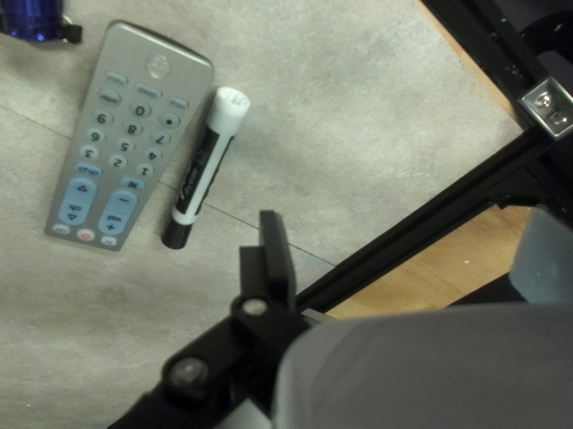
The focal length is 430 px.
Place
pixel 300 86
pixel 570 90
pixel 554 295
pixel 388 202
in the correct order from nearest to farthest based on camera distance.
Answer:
pixel 554 295, pixel 300 86, pixel 570 90, pixel 388 202

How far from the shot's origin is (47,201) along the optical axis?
0.856ft

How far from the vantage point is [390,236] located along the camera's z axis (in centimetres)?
33.0

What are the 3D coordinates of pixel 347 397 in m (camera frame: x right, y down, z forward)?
(0.010, 0.029, 0.070)

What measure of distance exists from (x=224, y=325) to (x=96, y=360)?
373 millimetres

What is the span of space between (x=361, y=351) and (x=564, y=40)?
0.767 ft

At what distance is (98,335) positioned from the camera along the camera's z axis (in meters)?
0.382

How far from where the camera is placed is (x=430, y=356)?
0.076 m

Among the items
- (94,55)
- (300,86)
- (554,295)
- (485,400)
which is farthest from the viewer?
(300,86)

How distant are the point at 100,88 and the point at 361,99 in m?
0.139

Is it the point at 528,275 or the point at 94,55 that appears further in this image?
the point at 94,55

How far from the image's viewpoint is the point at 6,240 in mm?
279

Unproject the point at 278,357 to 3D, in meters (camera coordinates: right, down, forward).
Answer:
(-0.002, 0.030, 0.089)

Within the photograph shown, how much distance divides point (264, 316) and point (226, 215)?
0.198 metres

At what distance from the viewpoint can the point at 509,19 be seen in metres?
0.224

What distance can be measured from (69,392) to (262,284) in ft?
1.470

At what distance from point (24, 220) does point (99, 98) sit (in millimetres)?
132

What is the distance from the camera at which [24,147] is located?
0.231 metres

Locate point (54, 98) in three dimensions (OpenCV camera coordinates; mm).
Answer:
(-121, -61, 213)

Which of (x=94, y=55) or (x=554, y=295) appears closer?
(x=554, y=295)

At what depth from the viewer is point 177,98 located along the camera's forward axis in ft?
0.637

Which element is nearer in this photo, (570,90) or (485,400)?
(485,400)

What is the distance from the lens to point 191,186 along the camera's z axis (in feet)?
0.822
